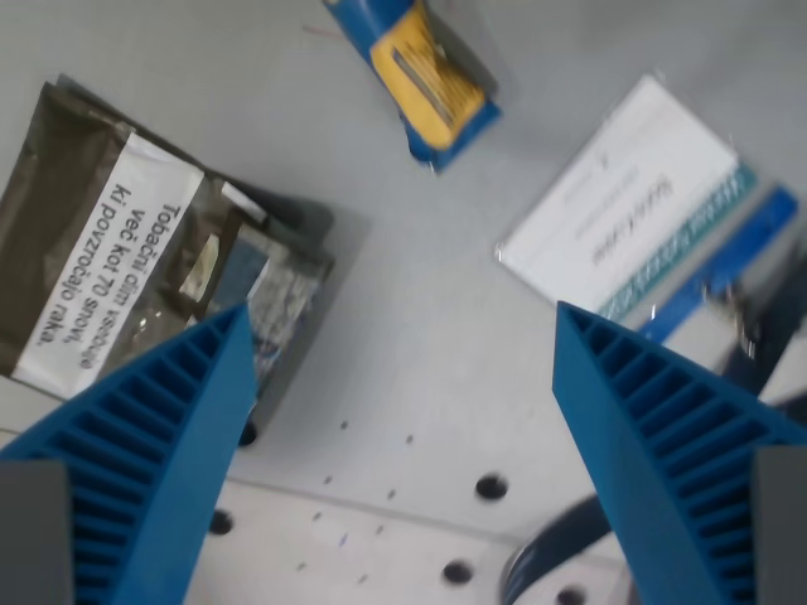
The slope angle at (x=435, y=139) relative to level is 21 degrees.
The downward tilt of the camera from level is 67 degrees.
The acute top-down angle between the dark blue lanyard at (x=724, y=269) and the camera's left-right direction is 53 degrees.
